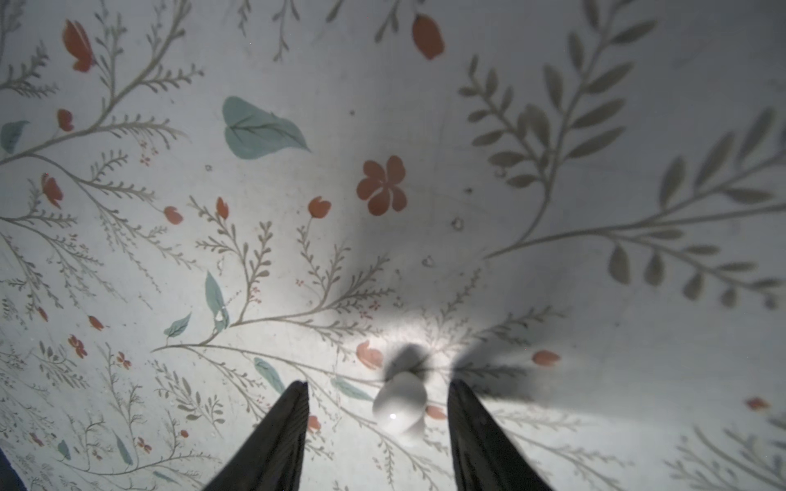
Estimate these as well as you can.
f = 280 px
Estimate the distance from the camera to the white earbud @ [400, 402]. Roughly 4 inches
